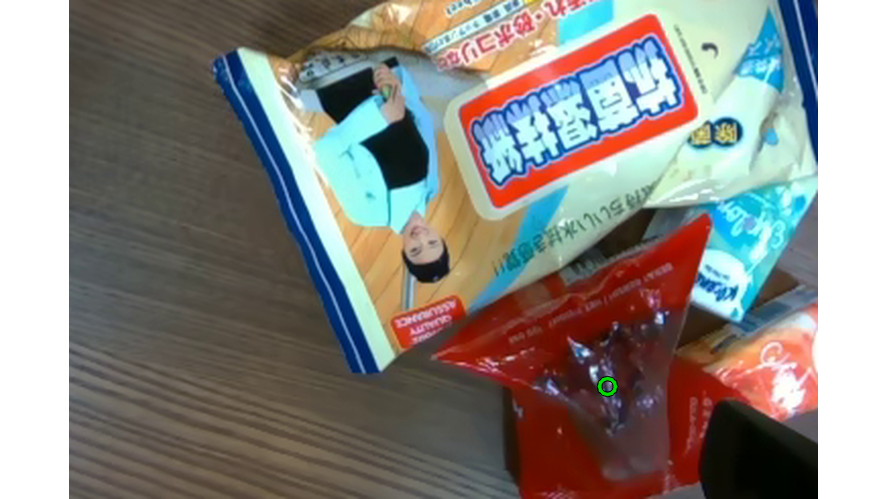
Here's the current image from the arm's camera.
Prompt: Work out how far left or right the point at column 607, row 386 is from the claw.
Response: Right: 8.7 centimetres.

